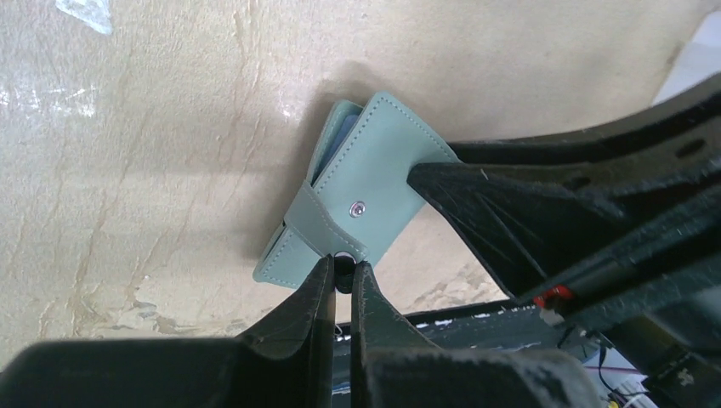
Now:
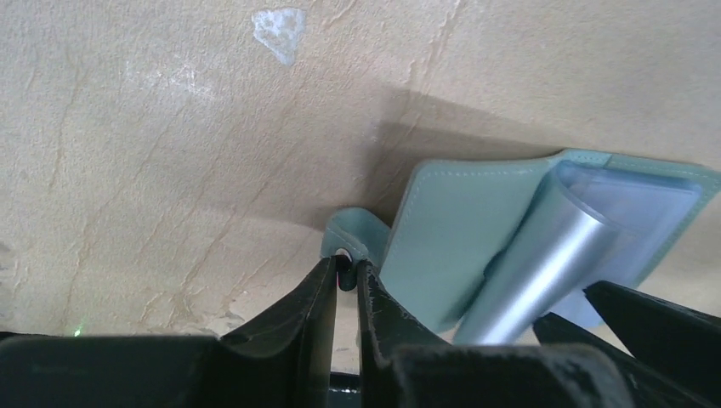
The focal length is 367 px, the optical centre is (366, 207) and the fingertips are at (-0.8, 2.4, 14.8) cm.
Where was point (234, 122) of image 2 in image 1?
[70, 102]
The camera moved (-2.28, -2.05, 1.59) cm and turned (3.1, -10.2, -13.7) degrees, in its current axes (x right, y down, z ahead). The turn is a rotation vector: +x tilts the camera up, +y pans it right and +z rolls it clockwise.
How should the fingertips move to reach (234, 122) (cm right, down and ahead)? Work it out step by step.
Match in image 1: (70, 102)
Lens distortion: small
Without the rotation = (70, 102) rotated by (-3.1, 10.2, 13.7) degrees = (194, 82)
Disparity in x = 194 - 234 = -40 px
Pixels from centre = 194 - 366 = -172 px
Depth = (focal length · move right - pixels from centre · move ahead) / disparity = (367 · (-2.28) - (-172) · 1.59) / (-40) = (-836.76 - (-273.48)) / (-40) = -563.28 / (-40) = 14.1 cm
Right of the camera = (x - centre x) · depth / focal length = (234 - 366) · 14.1 / 367 = -5.1 cm
Down from the camera = (y - centre y) · depth / focal length = (122 - 207) · 14.1 / 367 = -3.3 cm
Offset = (right, down, depth) - fingertips = (-5.1, -3.3, 14.1) - (-0.8, 2.4, 14.8) = (-4.3, -5.7, -0.7) cm
Between the fingers? no
